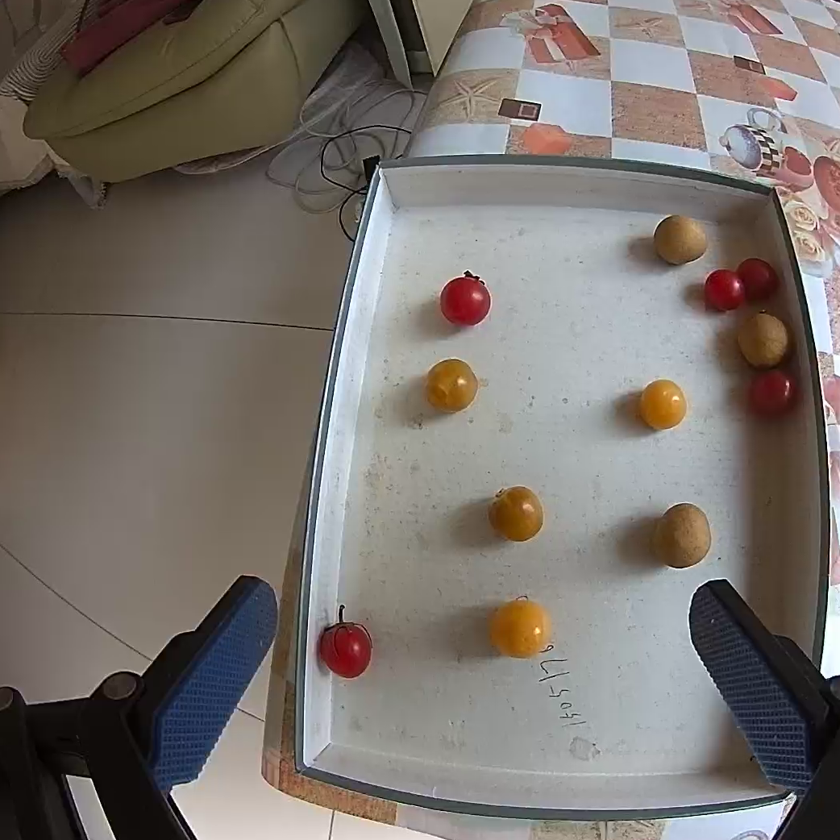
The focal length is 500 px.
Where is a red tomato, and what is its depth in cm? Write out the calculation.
Pixel: (464, 300)
Endpoints: (447, 282), (483, 318)
Size in the image = √((483 - 447)² + (318 - 282)²) = 51 px
Actual size ≈ 2.3 cm
Distance from the camera = focal length × actual size / size in the image = 500 × 2.3 / 51 = 22.5 cm
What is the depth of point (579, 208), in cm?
24.4
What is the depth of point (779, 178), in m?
0.240
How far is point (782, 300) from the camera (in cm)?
20.3
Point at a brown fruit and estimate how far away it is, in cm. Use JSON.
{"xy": [684, 536], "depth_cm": 17.8}
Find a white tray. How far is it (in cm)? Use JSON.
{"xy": [451, 725], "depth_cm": 19.1}
